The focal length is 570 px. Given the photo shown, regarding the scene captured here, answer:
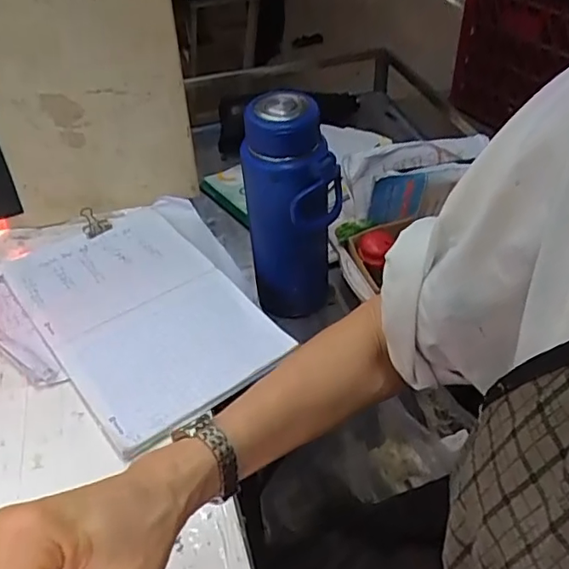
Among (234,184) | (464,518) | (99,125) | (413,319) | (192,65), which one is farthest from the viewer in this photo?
(192,65)

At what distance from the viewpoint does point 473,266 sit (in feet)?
1.047

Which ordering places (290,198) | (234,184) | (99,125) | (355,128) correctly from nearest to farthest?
(290,198) < (99,125) < (234,184) < (355,128)

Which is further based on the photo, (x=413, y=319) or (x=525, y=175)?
(x=413, y=319)

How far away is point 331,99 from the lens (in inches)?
44.66

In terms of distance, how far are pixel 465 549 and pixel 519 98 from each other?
2215 millimetres

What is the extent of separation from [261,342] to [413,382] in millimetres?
231

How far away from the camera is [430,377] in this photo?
16.12 inches

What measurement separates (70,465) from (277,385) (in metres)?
0.247

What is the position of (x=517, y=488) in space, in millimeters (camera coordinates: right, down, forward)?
(107, 93, 264)

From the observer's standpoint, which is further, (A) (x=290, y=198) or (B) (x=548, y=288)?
(A) (x=290, y=198)

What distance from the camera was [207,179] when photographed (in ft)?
3.278

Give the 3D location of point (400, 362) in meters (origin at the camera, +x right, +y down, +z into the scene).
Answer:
(0.081, 0.055, 0.402)

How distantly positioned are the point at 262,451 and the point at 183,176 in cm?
50.2

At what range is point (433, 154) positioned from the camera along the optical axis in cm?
80.0

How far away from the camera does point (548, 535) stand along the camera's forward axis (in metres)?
0.248

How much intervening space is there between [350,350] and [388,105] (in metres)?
0.900

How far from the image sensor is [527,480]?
26.0 centimetres

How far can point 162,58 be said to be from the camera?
643 mm

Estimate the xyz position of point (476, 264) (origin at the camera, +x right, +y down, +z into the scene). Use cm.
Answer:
(10.6, -1.1, 31.6)

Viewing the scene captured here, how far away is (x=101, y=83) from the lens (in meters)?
0.637

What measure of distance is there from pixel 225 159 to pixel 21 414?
660 millimetres
